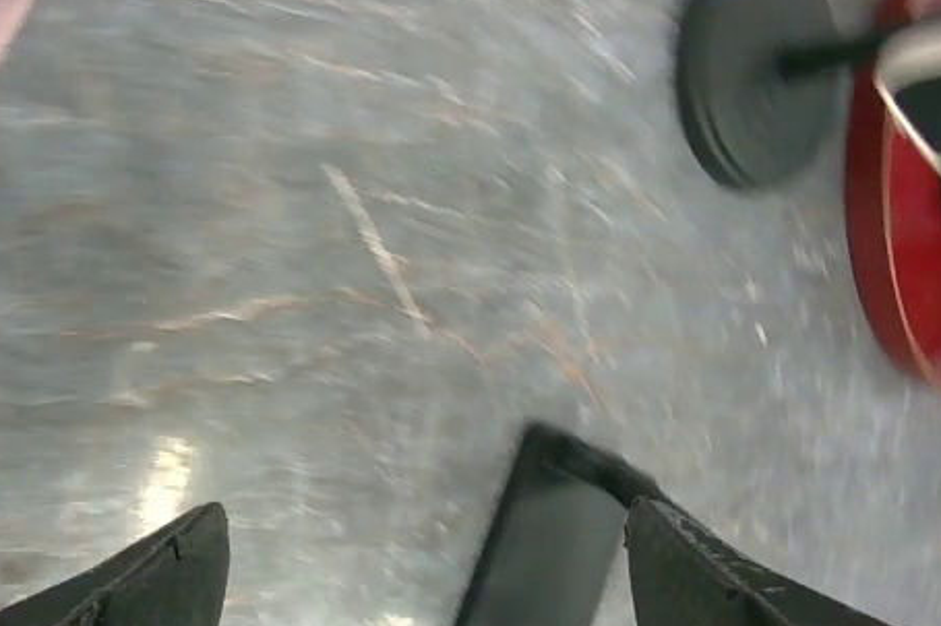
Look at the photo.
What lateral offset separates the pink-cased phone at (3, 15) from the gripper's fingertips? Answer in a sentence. The horizontal offset in the image from the tool tip to the pink-cased phone at (3, 15) is 108 mm to the left.
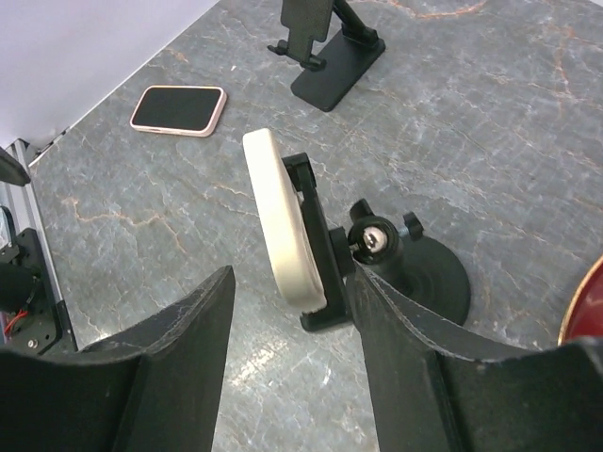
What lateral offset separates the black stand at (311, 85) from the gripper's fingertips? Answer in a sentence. The horizontal offset in the image from the tool tip to the black stand at (311, 85) is 19 mm to the right.
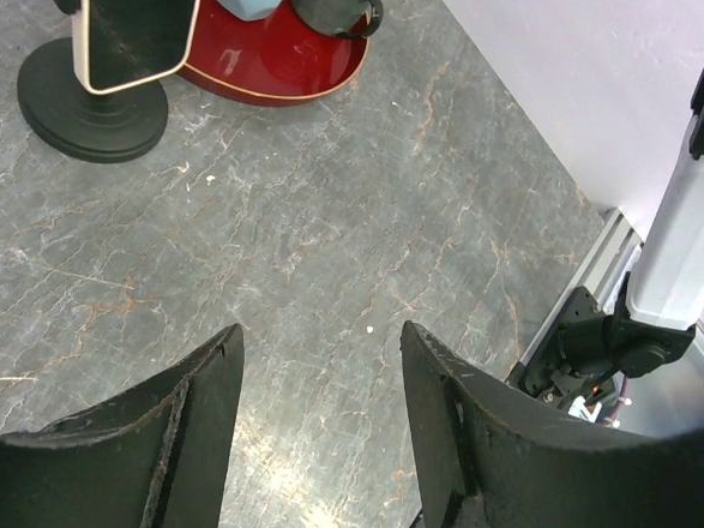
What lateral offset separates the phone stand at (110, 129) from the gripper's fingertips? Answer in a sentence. The horizontal offset in the image from the tool tip to the phone stand at (110, 129) is 171 mm to the left.
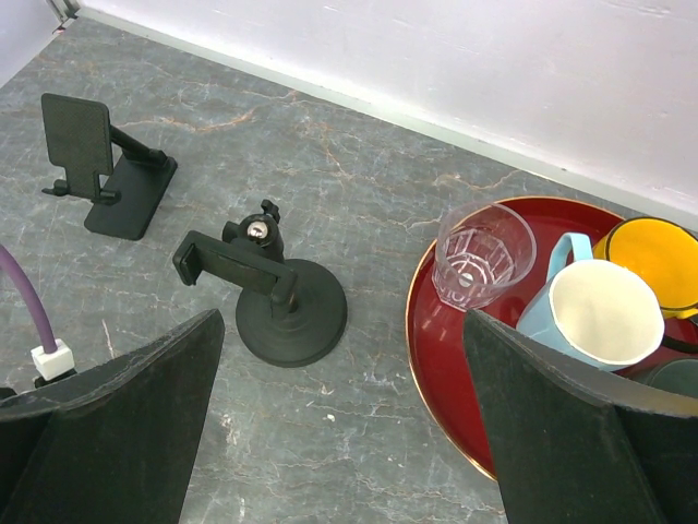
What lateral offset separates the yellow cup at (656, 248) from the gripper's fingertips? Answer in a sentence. The horizontal offset in the image from the tool tip to the yellow cup at (656, 248) is 282 mm to the right.
